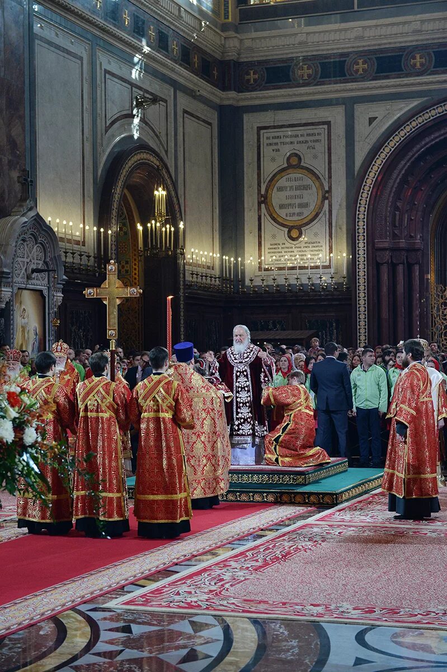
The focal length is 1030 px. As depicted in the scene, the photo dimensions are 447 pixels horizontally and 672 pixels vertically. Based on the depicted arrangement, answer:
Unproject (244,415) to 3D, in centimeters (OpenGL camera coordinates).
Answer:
(26, -96, -1247)

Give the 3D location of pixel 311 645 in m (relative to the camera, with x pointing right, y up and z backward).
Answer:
(0.45, -1.59, -5.29)

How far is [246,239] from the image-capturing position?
23078 mm

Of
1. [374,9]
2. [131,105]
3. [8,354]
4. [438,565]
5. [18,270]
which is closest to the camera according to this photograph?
[438,565]

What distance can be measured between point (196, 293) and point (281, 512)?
11.7 meters

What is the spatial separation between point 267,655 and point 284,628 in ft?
1.66

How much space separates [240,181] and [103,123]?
605cm

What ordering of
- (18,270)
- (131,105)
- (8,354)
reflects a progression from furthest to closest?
(131,105)
(18,270)
(8,354)

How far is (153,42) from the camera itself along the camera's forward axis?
19.6m

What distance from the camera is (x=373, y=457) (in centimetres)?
1358

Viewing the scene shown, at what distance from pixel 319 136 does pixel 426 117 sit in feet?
7.67

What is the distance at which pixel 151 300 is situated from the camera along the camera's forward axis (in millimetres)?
19922

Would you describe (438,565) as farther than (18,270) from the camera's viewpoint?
No

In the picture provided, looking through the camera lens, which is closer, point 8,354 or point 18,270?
point 8,354

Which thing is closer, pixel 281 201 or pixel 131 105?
pixel 131 105

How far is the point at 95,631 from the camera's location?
18.4ft

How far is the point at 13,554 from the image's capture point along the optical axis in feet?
25.6

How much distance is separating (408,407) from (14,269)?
6.49 meters

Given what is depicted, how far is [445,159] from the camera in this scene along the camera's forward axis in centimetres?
2305

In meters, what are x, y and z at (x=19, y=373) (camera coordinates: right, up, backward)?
(-0.97, -0.18, -4.93)

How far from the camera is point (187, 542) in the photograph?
829 centimetres

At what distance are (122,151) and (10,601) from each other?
1264 cm

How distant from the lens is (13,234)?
13.6 m
